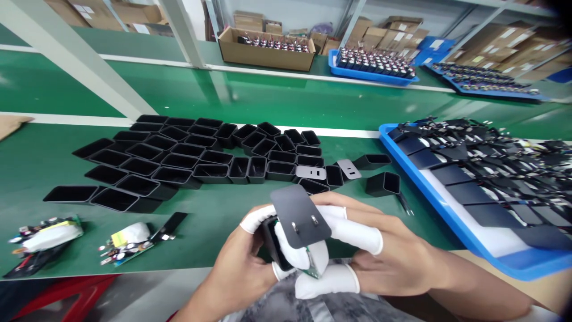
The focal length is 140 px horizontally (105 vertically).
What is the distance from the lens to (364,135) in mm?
428

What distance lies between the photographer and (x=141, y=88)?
0.39 metres

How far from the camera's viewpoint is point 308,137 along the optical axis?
1.075 feet

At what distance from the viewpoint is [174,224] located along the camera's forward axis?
0.23m

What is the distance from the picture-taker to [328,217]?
0.10 meters

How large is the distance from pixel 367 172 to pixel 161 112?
1.939 ft

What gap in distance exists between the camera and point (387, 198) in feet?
1.00

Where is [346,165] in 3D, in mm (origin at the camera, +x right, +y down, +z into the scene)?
(127, 16, 283)

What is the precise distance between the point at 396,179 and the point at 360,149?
14.0 centimetres

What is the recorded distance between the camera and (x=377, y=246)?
88mm

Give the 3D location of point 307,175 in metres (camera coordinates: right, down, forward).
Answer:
(0.043, 0.037, 0.259)

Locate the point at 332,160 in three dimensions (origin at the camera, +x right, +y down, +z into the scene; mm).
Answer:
(122, 1, 350)

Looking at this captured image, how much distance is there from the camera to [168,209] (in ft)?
0.81

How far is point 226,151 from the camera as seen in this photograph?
0.33 metres

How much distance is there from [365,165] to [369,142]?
11.9cm
